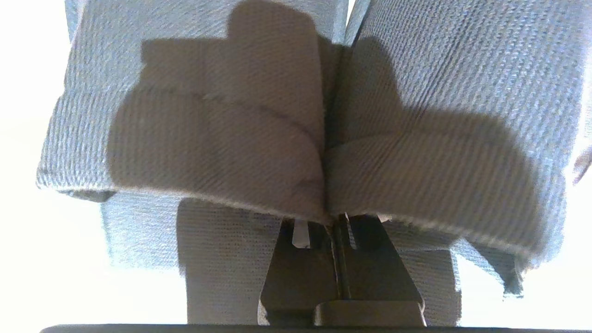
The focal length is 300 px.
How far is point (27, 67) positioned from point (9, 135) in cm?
3.1

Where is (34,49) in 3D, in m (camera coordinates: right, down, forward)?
(-0.112, -0.049, 0.125)

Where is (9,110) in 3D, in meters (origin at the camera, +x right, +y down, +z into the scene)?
(-0.125, -0.024, 0.128)

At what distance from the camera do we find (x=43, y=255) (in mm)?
140

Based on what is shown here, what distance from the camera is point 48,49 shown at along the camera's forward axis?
126mm

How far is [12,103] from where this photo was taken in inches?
5.03

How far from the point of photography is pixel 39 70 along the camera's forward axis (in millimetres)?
126

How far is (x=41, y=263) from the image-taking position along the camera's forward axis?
0.141m

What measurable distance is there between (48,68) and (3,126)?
1.26 inches

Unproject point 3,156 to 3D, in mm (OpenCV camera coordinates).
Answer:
(-130, -4, 130)

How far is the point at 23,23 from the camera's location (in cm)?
12.4

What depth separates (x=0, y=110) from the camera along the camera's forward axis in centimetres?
12.8

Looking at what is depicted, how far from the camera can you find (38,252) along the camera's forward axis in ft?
0.459

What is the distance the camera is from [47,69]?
0.418ft
